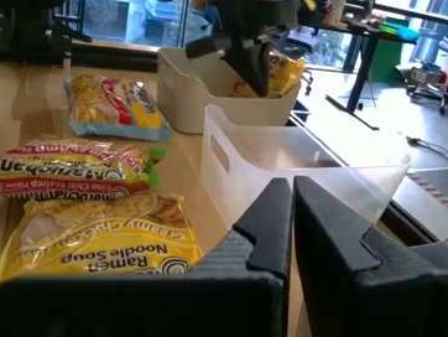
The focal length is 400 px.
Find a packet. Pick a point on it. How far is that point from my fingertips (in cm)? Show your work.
Where the fingertips would meet: at (295, 193), depth ~ 10.9 cm
Packet: at (121, 236), depth ~ 29.1 cm
Forward = object depth - fingertip depth = 29.1 - 10.9 = 18.2 cm
Right of the fingertips ~ -10.8 cm
Down from the fingertips ~ 6.2 cm
Straight-line distance = sqrt(forward**2 + right**2 + down**2) = sqrt(18.2**2 + (-10.8)**2 + 6.2**2) = 22.1 cm
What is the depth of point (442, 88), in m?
4.66
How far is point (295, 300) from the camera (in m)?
0.31
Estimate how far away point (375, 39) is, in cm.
321.9
